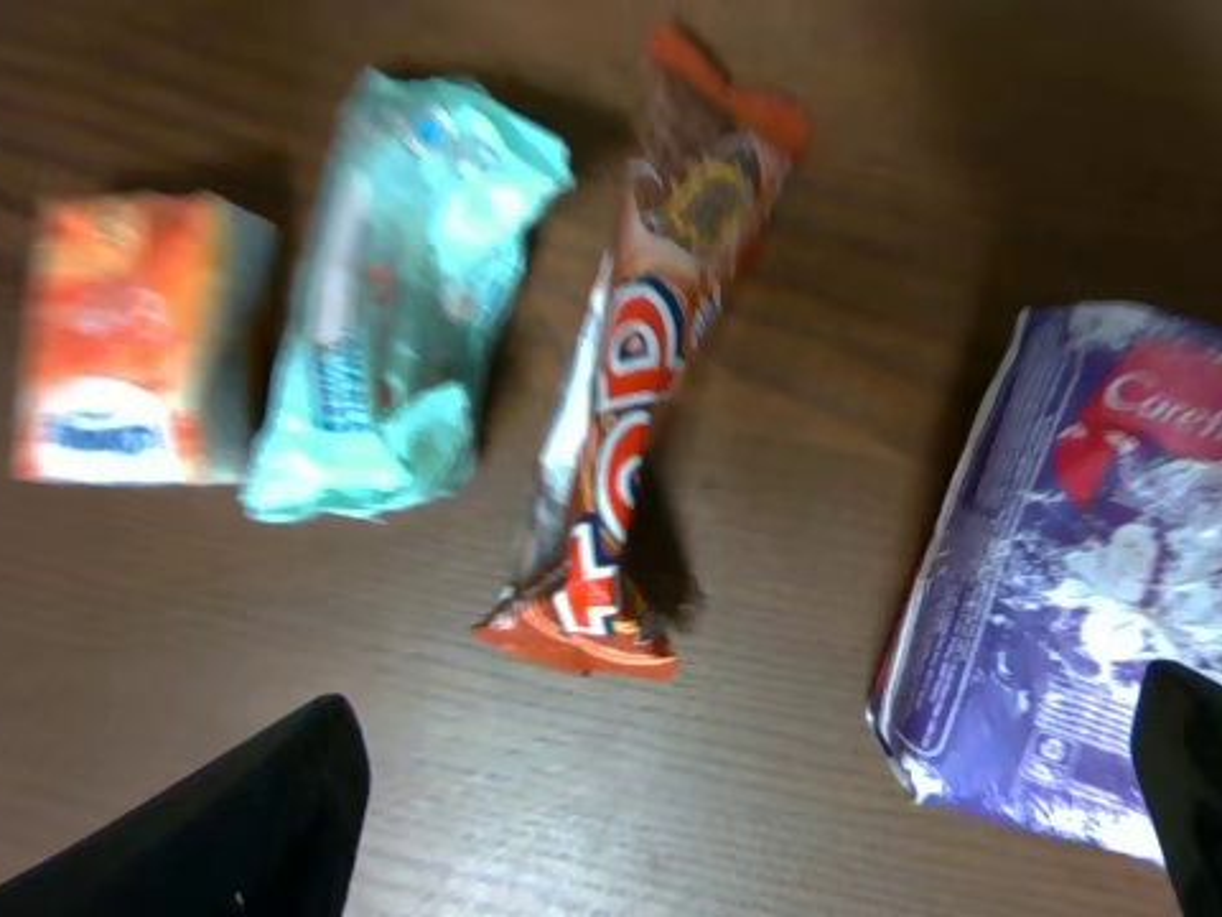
Taking the teal wrapper as reference, does the small orange packet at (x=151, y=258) lie to the right or left of it in the picture? Left
Looking at the gripper camera image, is the teal wrapper narrower than 1 inch? (Y/N) N
Does the small orange packet measure less than 0.9 inches in width? (Y/N) N
